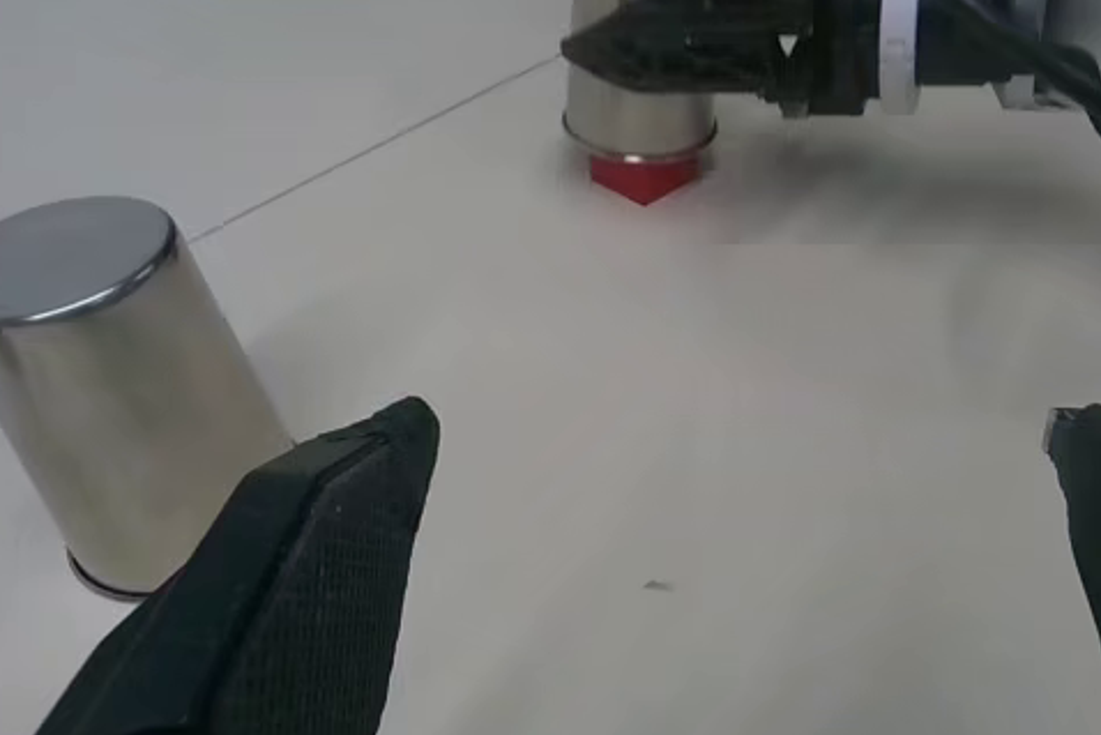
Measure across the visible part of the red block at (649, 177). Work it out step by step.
Real size ≈ 4.2 cm
Edges: (593, 180), (699, 176)
Apparent size = √((699 − 593)² + (180 − 176)²) = 106 px
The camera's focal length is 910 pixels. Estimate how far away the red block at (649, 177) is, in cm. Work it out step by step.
Distance from the camera = focal length × real size / apparent size = 910 × 4.2 / 106 = 36.1 cm
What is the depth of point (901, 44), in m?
0.271
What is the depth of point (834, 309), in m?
0.299
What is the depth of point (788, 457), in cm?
24.9
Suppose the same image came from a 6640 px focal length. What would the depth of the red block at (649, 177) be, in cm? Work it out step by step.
Distance from the camera = focal length × real size / apparent size = 6640 × 4.2 / 106 = 263.1 cm
